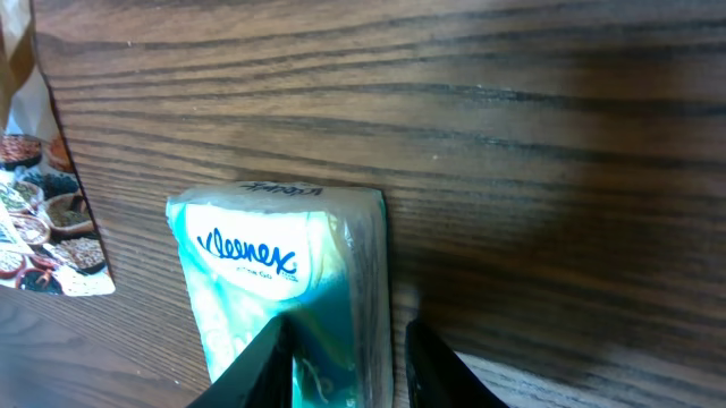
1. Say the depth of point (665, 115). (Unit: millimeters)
about 63 mm
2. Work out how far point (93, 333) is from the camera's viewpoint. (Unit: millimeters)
about 202 mm
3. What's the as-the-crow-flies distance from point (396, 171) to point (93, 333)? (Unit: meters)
about 0.208 m
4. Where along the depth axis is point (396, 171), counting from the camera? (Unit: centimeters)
about 9.0 cm
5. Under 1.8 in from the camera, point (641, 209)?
no
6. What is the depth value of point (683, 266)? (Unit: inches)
about 2.7 in
